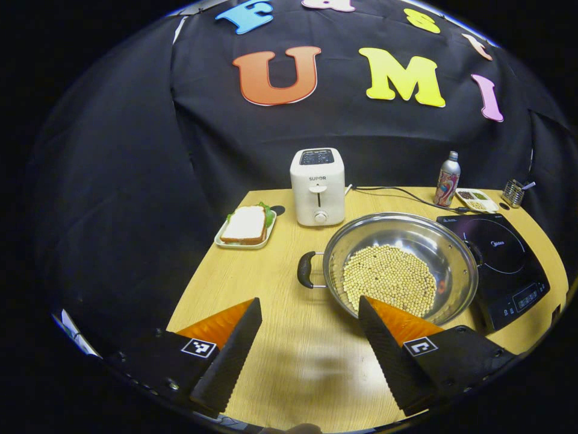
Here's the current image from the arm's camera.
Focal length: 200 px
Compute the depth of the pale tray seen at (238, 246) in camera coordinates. Approximately 0.416 metres.
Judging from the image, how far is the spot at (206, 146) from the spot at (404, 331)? Somewhere around 0.772 metres.
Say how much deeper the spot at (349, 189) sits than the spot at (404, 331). About 0.519 metres further away.
